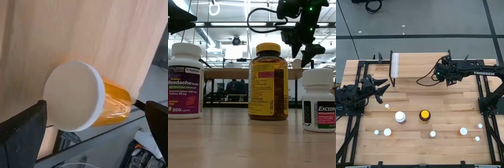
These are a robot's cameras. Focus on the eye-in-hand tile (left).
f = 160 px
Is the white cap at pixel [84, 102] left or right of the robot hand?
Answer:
left
